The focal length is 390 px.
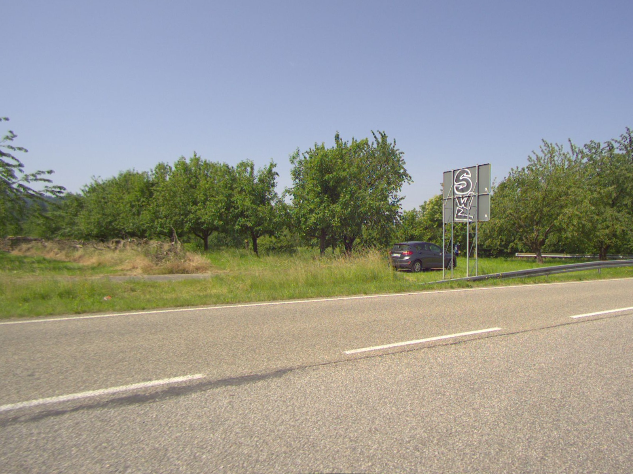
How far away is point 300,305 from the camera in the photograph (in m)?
8.16

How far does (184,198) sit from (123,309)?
2138cm

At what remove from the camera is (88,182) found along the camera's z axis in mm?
41959

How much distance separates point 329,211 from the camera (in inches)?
789

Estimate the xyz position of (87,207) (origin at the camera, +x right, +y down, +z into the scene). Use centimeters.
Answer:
(-2273, -281, 4039)

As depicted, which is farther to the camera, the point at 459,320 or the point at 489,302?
the point at 489,302

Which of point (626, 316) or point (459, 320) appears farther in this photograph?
point (626, 316)

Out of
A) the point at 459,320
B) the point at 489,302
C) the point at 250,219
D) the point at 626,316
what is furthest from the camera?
the point at 250,219

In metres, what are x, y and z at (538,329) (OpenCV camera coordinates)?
(3.69, 1.48, 6.25)

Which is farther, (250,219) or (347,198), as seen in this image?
(250,219)

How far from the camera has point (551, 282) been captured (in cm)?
1308

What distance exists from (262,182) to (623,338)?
2111 cm

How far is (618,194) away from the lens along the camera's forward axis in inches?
1064

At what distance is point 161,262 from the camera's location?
1583 cm

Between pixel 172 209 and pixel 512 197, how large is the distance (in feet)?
79.2

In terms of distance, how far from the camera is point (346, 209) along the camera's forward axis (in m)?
19.2

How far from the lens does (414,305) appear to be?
8316mm

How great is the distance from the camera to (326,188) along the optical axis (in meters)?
20.9

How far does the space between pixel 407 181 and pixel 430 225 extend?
39292 millimetres

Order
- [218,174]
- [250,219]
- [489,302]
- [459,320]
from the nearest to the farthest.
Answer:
1. [459,320]
2. [489,302]
3. [250,219]
4. [218,174]

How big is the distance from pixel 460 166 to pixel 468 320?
10.3m

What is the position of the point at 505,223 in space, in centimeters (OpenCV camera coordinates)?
(1394, -94, 2786)

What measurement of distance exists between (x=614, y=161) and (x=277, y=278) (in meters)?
29.5
